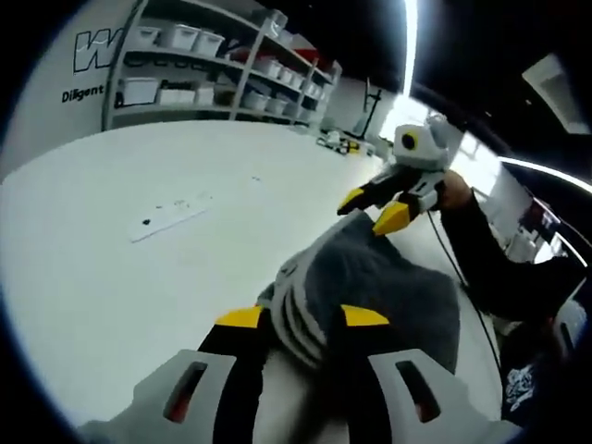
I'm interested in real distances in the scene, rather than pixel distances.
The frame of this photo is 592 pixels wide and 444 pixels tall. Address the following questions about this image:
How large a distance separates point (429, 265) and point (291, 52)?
3134mm

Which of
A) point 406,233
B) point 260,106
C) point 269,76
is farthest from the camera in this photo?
point 260,106

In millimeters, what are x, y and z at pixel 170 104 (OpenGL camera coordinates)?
(-1382, 1259, -1485)

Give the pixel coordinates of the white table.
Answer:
(139, 305)

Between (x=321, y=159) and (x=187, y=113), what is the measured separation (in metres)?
2.39

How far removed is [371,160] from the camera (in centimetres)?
130.1

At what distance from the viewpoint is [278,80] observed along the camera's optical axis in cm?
237.1

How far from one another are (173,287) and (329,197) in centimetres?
34.9

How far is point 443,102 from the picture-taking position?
3372 mm

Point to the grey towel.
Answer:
[388, 287]

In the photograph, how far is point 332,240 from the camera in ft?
0.54

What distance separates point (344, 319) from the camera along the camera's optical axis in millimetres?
92

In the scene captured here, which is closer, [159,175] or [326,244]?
[326,244]

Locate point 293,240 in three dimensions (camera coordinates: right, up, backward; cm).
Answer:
(-0.8, -2.4, -25.6)

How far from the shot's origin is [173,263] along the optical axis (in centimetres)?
16.0

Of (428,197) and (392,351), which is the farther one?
(428,197)

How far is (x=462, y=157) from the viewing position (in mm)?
3948

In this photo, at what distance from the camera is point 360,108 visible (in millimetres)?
4650

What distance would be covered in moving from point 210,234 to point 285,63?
3929 mm
